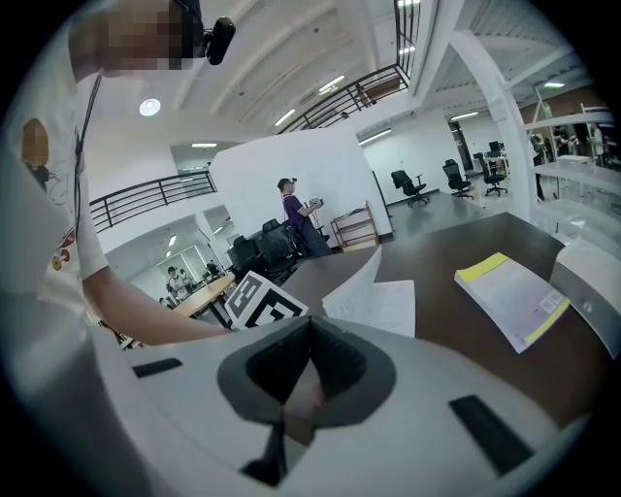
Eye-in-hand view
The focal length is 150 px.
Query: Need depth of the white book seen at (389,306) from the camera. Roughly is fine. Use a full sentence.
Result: Relative to the camera, the white book seen at (389,306) sits at a depth of 0.36 m.
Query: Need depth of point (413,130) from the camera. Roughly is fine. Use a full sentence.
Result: Relative to the camera, point (413,130) sits at a depth of 3.35 m.
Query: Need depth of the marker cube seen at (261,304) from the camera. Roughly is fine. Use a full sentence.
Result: Relative to the camera, the marker cube seen at (261,304) sits at a depth of 0.16 m.
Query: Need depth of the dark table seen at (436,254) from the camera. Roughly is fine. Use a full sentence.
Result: Relative to the camera, the dark table seen at (436,254) sits at a depth of 0.44 m.
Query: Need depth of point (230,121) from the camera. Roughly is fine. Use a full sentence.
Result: Relative to the camera, point (230,121) sits at a depth of 5.03 m.
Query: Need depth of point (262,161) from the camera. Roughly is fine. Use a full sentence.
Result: Relative to the camera, point (262,161) sits at a depth of 3.04 m.
